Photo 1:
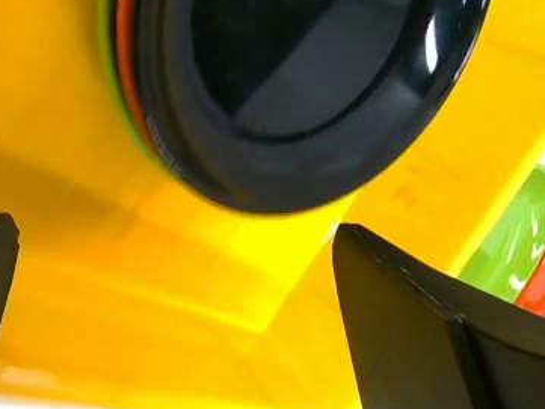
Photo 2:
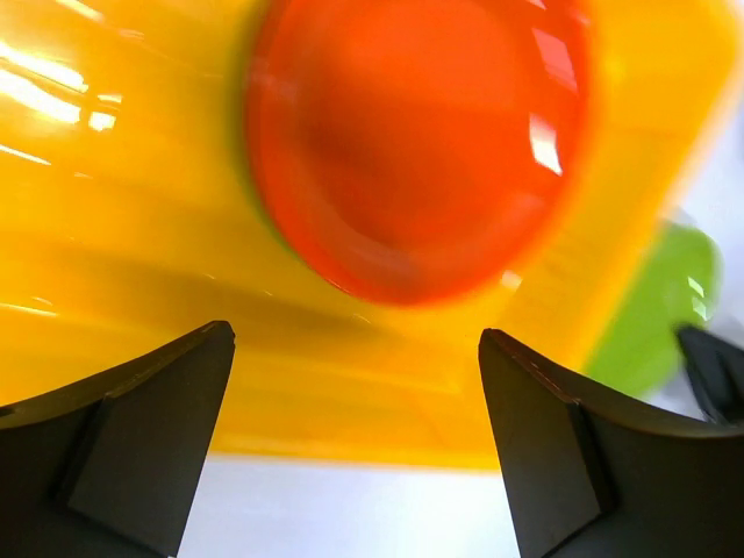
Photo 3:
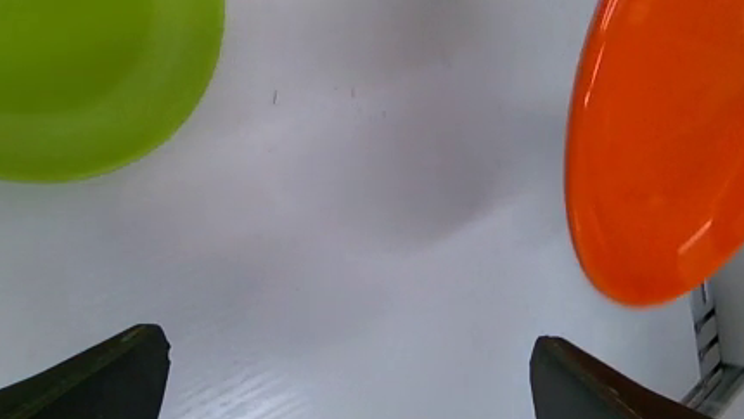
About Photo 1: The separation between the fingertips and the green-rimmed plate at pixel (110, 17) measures 63 mm.
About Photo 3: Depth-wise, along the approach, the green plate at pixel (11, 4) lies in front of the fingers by 143 mm.
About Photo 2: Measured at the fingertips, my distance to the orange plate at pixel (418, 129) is 118 mm.
